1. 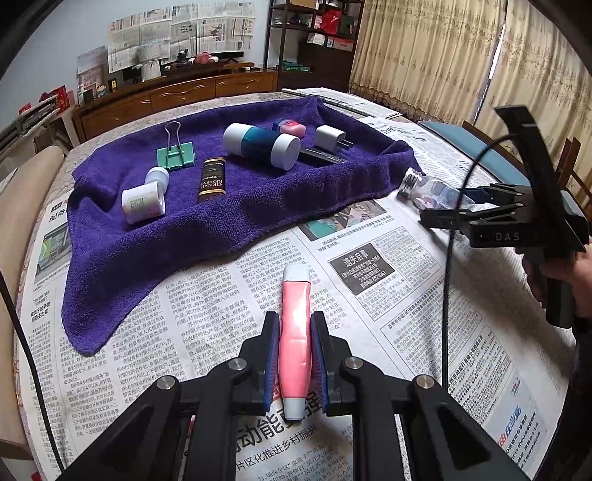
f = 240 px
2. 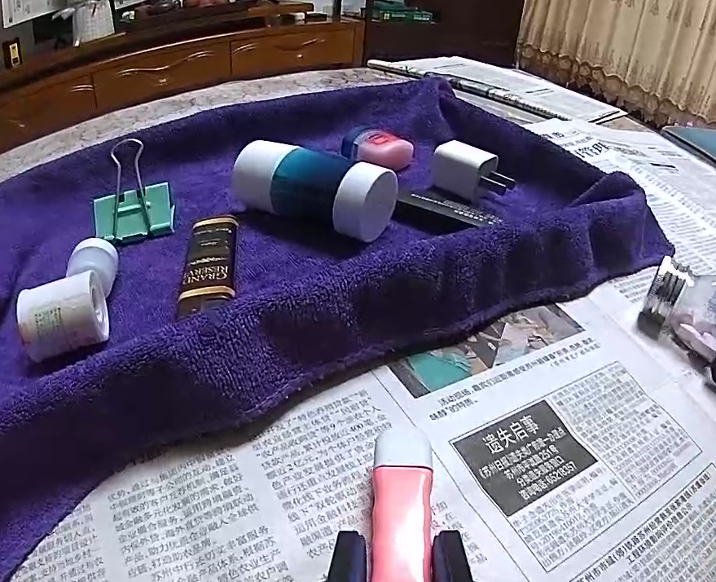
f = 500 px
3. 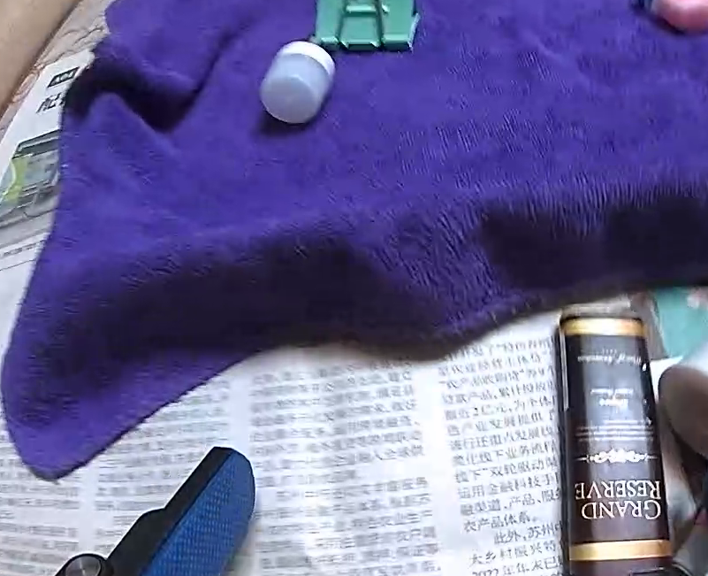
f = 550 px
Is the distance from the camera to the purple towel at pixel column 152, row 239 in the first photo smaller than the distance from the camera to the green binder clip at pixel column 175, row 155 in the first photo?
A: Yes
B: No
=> A
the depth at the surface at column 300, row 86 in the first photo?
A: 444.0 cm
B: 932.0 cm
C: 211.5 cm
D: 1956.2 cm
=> C
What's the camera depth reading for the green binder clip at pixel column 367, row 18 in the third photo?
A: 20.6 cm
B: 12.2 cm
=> A
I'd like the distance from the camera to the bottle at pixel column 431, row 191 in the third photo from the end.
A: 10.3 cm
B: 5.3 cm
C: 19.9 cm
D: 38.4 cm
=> C
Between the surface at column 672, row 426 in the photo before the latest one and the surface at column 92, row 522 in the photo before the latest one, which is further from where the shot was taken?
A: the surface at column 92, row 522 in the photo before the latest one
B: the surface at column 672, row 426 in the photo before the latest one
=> B
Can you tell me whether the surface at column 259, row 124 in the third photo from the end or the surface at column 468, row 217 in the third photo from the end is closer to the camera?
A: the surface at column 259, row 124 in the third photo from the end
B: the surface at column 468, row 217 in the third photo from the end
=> B
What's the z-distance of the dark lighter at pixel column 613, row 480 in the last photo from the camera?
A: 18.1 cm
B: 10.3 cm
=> B
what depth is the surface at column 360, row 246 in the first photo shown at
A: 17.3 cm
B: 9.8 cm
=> A
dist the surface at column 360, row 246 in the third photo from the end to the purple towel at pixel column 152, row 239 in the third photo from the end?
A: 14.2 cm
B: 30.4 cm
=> A
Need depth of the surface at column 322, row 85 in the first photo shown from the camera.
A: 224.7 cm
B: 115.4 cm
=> A
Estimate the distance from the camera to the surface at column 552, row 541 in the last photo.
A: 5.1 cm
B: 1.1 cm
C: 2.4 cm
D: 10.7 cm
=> D
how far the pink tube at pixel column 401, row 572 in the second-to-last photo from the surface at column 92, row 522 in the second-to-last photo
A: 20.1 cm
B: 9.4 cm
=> B
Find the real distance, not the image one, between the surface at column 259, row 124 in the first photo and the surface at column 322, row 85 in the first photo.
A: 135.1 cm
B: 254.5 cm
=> B
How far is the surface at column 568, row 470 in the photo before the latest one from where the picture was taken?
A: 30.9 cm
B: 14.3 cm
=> B
